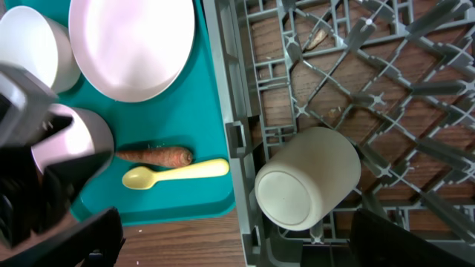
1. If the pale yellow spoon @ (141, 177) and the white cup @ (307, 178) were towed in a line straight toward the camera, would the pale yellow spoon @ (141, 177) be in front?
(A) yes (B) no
(B)
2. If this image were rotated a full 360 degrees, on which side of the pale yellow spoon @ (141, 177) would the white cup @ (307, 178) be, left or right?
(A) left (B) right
(B)
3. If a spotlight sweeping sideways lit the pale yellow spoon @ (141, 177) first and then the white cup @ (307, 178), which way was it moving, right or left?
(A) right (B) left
(A)
